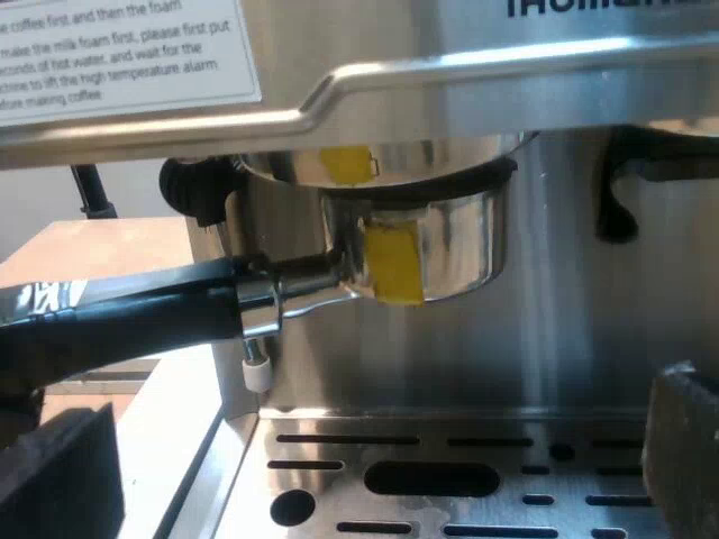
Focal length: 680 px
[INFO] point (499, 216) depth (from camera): 204 mm
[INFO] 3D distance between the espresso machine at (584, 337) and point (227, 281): 160 mm
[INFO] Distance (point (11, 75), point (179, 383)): 247 mm
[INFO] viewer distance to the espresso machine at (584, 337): 291 mm
